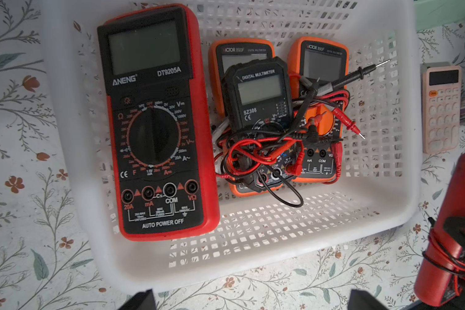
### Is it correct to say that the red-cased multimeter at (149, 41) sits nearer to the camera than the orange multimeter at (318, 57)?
yes

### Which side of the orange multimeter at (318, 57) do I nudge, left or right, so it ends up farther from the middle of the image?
left

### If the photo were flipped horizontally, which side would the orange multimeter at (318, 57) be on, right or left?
left

